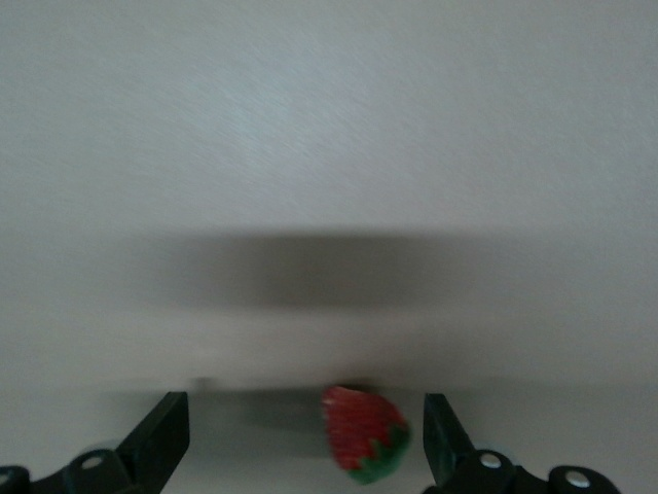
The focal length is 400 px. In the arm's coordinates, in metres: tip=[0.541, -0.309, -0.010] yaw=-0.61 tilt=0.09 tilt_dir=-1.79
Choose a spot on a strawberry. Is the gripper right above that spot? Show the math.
Strawberry: at (366, 427)
Going straight down, the gripper lands at: (307, 402)
Error right in the picture ≈ 0.022 m
Error up in the picture ≈ 0.003 m
Picture right, in the arm's axes = (cos(yaw), sin(yaw)) = (cos(-0.61), sin(-0.61)) = (0.820, -0.573)
Picture up, in the arm's axes = (-sin(yaw), cos(yaw)) = (0.573, 0.820)
Move = error right × picture right + error up × picture up = 0.022 × (0.820, -0.573) + 0.003 × (0.573, 0.820) = (0.020, -0.010) m
New position = tip + move = (0.541, -0.309) + (0.020, -0.010) = (0.561, -0.319) m
Length of the move = √(0.020² + (-0.010)²) = 0.022 m
Lined up (within 0.02 m)? 0.022 ≥ 0.02, so no
